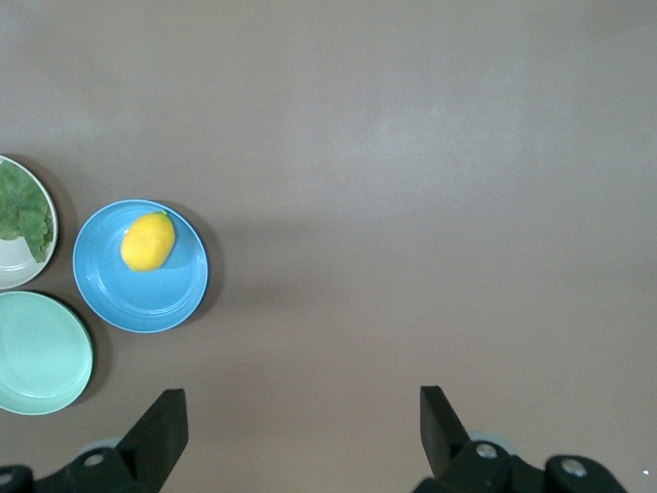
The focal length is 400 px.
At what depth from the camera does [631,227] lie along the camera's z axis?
1.890 ft

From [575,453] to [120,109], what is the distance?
2.884 ft

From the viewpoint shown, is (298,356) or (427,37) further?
(298,356)

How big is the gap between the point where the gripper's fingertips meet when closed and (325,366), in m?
0.473

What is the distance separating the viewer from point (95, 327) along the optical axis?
61.8cm

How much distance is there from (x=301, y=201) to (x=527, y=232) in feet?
1.098

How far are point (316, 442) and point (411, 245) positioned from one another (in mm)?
351

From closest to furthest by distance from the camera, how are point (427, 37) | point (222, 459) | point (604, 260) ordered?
point (427, 37) < point (604, 260) < point (222, 459)

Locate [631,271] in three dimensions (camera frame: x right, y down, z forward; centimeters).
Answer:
(44.8, 3.5, 58.6)

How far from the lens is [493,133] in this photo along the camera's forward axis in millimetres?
561

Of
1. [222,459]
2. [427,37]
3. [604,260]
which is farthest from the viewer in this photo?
[222,459]

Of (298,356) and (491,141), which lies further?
(298,356)

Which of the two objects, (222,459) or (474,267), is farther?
(222,459)

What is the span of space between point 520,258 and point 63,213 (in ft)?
2.262

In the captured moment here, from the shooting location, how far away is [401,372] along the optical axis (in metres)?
0.619

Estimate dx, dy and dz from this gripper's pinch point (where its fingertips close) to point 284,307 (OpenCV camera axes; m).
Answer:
(-0.060, 0.031, 0.443)

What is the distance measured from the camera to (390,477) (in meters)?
0.648

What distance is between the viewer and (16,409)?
61.3 centimetres

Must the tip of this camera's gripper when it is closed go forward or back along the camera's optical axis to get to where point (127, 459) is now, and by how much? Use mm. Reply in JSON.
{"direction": "back", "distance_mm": 53}

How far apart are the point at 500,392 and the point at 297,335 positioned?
0.332m

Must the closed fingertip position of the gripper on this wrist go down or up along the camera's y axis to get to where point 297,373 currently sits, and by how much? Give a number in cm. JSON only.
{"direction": "down", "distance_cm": 13.7}

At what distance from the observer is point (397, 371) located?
0.619 meters

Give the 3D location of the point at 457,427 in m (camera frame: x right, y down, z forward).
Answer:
(0.038, 0.054, 0.118)

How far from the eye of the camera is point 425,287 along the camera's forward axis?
59.7 cm

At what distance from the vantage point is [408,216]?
1.910 ft

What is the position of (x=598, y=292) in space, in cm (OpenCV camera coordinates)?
(40.3, 6.6, 59.2)

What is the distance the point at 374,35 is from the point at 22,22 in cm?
49.3
